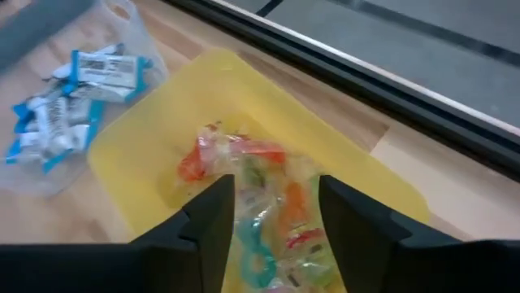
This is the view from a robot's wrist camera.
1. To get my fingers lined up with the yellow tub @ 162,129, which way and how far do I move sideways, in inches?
left 3.5
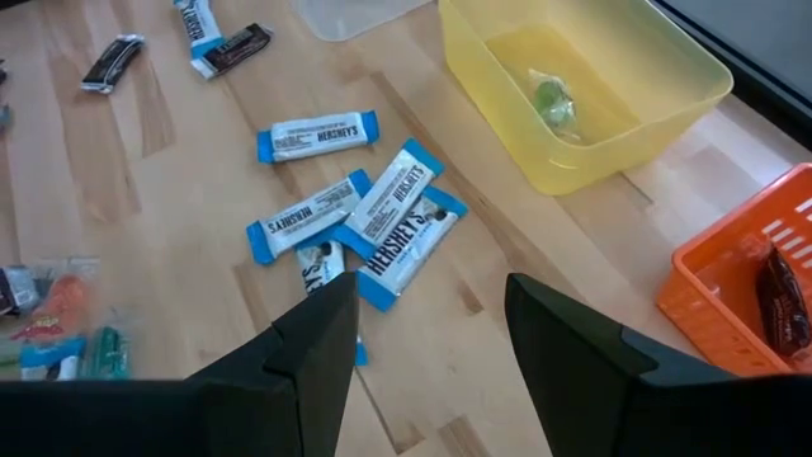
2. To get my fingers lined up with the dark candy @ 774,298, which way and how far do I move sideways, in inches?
right 8.0
